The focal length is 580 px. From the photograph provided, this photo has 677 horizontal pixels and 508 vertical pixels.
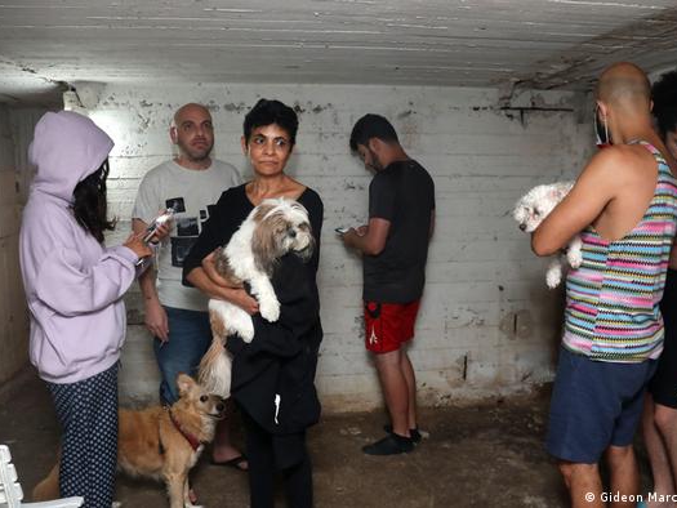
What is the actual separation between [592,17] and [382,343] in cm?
233

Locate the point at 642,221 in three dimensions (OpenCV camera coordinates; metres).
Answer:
(1.10, -0.12, 2.03)

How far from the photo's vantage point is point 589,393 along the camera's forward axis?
219 cm

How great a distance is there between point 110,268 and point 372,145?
202 centimetres

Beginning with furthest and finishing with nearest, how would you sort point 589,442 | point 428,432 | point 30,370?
point 30,370 > point 428,432 > point 589,442

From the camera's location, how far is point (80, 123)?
242 cm

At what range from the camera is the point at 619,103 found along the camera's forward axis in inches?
84.3

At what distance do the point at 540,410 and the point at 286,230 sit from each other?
10.8 ft

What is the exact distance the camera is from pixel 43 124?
2.37 meters

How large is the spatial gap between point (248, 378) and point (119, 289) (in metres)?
0.63

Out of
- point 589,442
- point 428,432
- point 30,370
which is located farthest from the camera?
point 30,370

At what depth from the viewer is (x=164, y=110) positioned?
14.2 feet

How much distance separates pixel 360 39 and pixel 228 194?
43.4 inches

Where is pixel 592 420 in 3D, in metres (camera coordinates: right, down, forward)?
(0.98, 0.65, 2.19)

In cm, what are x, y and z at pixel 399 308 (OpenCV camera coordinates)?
(41, 37, 391)

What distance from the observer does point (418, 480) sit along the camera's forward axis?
3.63 m

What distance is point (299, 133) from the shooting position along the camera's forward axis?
14.5 feet

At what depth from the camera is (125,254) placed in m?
2.52

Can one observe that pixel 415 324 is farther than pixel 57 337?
Yes

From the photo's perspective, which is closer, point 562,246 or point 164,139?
point 562,246

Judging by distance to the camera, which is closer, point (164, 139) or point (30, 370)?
point (164, 139)

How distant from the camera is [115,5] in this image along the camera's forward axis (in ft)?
8.04

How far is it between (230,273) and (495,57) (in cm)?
209
